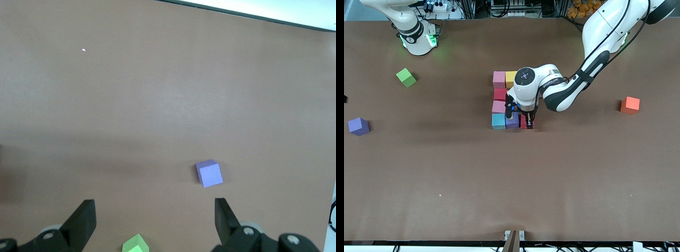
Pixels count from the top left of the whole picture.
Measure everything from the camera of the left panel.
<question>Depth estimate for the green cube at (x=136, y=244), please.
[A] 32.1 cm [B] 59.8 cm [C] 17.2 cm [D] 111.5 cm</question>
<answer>[B] 59.8 cm</answer>
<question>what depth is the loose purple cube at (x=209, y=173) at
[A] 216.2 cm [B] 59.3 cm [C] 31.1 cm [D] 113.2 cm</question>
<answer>[B] 59.3 cm</answer>
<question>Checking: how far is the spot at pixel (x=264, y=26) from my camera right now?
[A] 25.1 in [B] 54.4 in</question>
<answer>[A] 25.1 in</answer>
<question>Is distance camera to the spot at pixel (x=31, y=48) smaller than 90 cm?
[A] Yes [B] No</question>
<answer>[A] Yes</answer>
